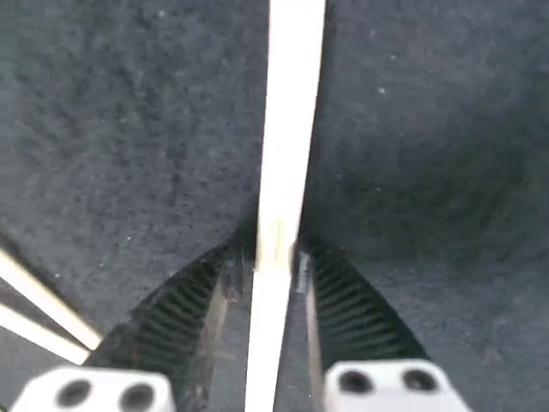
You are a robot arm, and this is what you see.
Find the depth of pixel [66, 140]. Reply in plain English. Pixel [66, 140] has a depth from the camera of 11 cm.
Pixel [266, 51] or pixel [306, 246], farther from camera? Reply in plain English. Of the pair pixel [266, 51] and pixel [306, 246], the one farther out is pixel [306, 246].
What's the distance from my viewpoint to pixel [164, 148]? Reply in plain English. Pixel [164, 148] lies at roughly 11 cm from the camera.
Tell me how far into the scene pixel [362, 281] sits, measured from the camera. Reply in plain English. In camera coordinates, pixel [362, 281] has a depth of 11 cm.
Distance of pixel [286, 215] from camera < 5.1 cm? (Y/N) N
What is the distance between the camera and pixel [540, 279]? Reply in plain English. From the lens, pixel [540, 279] is about 12 cm away.
